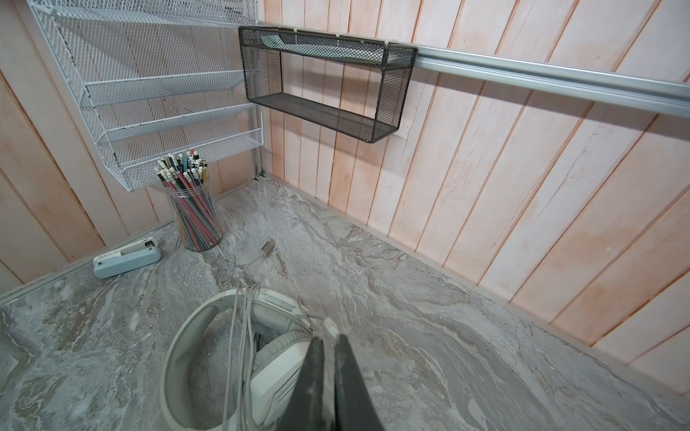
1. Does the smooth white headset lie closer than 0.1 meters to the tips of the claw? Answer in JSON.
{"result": false}
